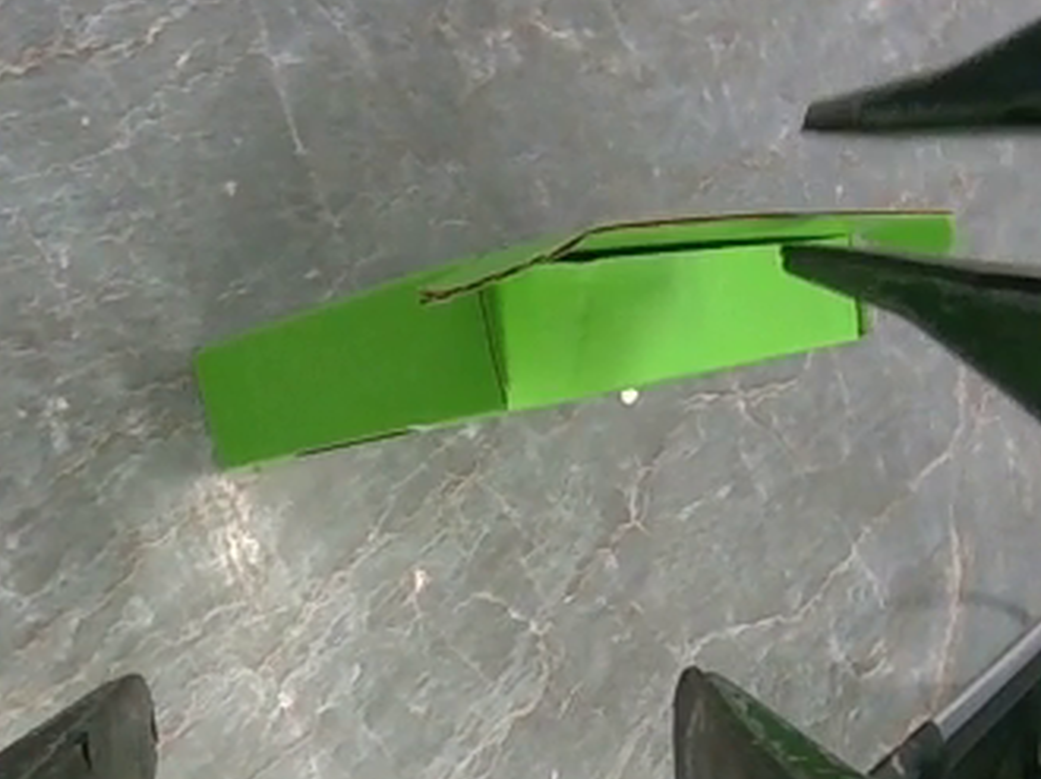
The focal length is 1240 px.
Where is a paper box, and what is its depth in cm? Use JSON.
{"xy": [641, 304], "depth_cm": 21.6}
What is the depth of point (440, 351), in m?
0.203
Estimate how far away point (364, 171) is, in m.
0.288
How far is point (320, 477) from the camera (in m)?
0.272
